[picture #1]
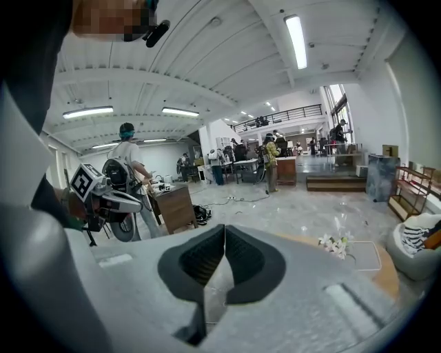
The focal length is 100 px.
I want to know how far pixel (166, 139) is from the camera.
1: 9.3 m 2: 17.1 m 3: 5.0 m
3

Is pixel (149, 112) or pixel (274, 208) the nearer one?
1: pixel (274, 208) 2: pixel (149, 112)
1

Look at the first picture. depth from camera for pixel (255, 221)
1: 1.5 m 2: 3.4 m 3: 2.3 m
1

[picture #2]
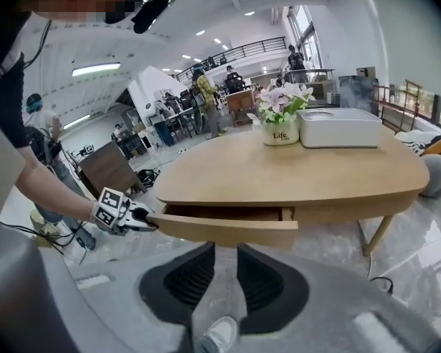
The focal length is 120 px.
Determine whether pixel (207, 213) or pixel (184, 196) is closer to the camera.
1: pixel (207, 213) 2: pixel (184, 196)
2

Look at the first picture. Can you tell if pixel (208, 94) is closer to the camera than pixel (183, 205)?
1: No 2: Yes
1

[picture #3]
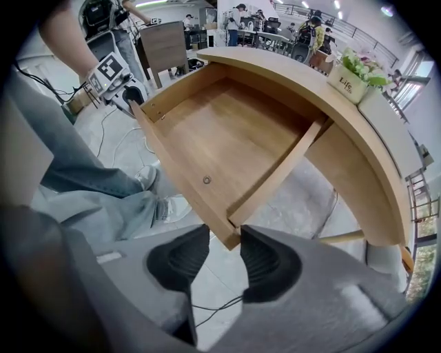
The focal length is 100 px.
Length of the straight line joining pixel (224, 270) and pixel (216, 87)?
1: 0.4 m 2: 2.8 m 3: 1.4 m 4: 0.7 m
4

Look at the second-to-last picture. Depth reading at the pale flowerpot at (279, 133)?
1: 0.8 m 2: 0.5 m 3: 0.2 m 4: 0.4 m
4

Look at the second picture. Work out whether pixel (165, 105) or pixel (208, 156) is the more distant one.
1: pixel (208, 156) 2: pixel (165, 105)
2

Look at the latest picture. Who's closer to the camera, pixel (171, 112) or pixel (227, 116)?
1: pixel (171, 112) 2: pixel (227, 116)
2

